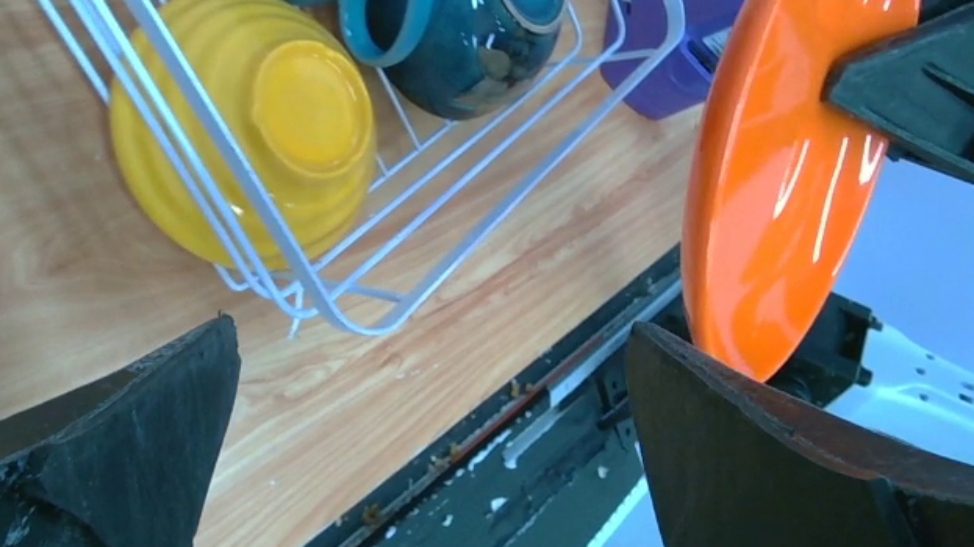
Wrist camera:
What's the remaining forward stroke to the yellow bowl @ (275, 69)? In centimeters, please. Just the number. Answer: 13.7
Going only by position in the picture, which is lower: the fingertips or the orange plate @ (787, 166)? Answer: the fingertips
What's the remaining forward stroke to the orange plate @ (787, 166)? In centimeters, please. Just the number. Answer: 7.5
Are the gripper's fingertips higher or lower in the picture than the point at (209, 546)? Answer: higher
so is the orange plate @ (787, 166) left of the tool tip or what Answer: no
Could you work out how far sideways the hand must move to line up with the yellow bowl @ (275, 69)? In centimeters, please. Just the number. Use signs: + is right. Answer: -6.1
